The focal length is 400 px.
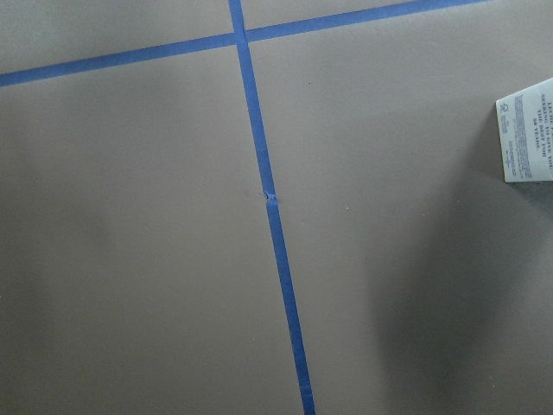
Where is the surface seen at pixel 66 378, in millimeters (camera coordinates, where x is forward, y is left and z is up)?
(342, 180, -144)

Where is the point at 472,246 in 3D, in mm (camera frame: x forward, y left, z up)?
(344, -167, -32)

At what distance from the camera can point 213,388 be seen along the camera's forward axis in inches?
13.58

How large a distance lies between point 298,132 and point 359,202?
0.257ft

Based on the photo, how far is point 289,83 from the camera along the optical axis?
33.4 cm

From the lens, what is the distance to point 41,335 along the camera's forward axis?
34.0 cm

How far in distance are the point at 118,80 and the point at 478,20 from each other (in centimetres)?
30.3

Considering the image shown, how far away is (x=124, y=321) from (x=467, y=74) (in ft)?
1.166

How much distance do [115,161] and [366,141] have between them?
0.690ft

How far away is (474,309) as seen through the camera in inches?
13.65

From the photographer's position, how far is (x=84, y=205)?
33.5 cm

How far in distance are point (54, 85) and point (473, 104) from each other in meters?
0.348

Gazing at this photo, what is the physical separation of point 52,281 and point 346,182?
26.2 centimetres

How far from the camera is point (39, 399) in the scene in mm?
342

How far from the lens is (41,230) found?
33.5 centimetres

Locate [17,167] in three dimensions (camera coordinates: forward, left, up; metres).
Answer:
(0.332, 0.215, 0.035)

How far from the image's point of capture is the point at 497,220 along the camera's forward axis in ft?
1.126

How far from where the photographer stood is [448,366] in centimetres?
34.9

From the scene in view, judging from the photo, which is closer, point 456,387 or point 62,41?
point 62,41
